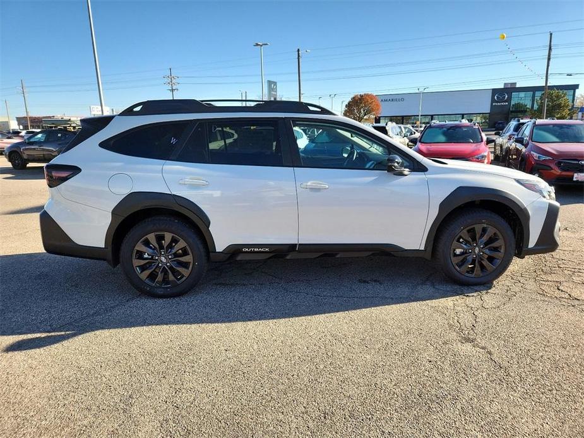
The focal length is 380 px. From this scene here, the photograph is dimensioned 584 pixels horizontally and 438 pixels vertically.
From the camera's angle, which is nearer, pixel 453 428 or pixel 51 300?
pixel 453 428

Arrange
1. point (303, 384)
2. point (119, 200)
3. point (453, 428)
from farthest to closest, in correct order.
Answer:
1. point (119, 200)
2. point (303, 384)
3. point (453, 428)

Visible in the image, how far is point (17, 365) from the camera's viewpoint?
2.80 meters

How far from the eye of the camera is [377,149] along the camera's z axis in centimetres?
387

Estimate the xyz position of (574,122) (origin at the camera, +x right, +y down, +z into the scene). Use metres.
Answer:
(7.41, -2.55, 10.06)

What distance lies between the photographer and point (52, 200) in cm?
372

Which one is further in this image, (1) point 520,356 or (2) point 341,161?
(2) point 341,161

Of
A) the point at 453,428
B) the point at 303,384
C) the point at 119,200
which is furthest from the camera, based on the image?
the point at 119,200

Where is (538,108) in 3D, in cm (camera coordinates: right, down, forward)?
(3906, -1743, 6062)

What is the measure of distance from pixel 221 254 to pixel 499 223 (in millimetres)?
2787

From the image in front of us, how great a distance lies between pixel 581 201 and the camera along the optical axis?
329 inches

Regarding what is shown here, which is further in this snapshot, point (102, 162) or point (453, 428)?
point (102, 162)

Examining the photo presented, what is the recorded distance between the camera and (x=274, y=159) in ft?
12.3

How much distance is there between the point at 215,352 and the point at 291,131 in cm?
218

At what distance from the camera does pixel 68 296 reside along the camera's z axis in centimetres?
393

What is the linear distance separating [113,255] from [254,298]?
4.78 ft

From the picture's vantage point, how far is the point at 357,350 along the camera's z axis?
2.92 meters

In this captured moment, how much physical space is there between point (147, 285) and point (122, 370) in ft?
3.86

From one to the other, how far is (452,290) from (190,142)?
9.95 ft

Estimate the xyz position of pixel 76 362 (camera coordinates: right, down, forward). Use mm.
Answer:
(-1589, 1057, 2820)

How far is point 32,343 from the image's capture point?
3082 mm

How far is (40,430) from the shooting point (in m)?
2.19

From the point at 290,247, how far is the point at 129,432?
82.1 inches
